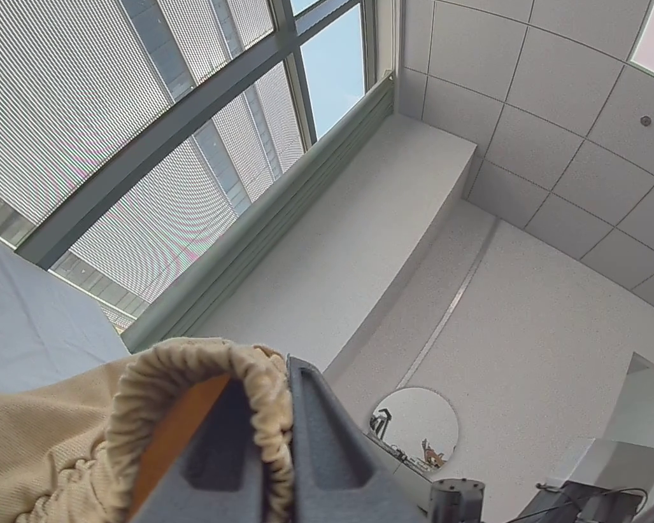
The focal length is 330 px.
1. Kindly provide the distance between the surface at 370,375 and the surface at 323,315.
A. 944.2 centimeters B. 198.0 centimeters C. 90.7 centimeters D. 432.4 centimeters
C
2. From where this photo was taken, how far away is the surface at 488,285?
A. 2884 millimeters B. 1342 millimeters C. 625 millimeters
A
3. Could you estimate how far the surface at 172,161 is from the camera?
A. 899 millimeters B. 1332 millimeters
B
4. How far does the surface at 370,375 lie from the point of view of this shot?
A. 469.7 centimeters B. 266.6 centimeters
B
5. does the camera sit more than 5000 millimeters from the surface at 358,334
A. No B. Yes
A
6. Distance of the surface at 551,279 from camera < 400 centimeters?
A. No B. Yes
B
